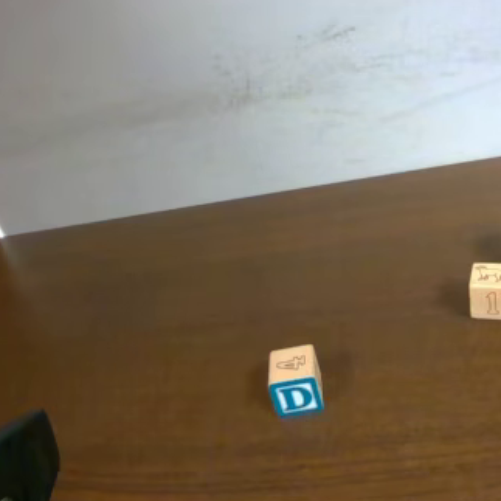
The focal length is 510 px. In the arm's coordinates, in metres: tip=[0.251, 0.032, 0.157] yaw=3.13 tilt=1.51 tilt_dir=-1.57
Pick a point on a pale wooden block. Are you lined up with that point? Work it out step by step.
Pale wooden block: at (494, 276)
Going straight down, the gripper lands: below the picture
Error right in the picture ≈ 0.104 m
Error up in the picture ≈ 0.231 m
Picture right, in the arm's axes = (cos(yaw), sin(yaw)) = (cos(3.13), sin(3.13)) = (-1.000, 0.012)
Picture up, in the arm's axes = (-sin(yaw), cos(yaw)) = (-0.012, -1.000)
Move = error right × picture right + error up × picture up = 0.104 × (-1.000, 0.012) + 0.231 × (-0.012, -1.000) = (-0.107, -0.230) m
Goal = tip + move = (0.251, 0.032) + (-0.107, -0.230) = (0.144, -0.198) m
Distance to move = √((-0.107)² + (-0.230)²) = 0.254 m
Lined up (within 0.02 m)? 0.254 ≥ 0.02, so no
